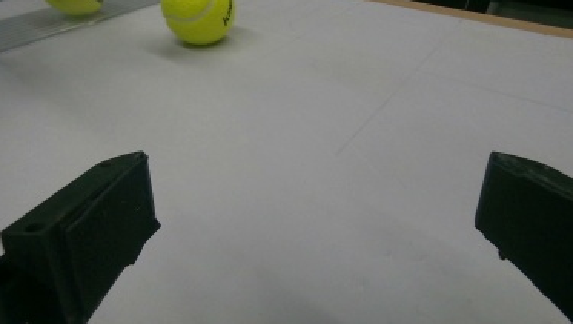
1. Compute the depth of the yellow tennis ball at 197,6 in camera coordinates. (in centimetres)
27.7 cm.
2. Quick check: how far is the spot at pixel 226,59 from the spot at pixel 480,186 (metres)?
0.222 m.
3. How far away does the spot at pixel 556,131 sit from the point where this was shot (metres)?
0.216 m.
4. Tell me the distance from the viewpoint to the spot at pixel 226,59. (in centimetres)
29.5 cm.
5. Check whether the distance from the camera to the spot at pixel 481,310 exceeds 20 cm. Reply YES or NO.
NO.
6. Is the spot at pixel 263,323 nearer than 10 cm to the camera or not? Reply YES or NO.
NO.
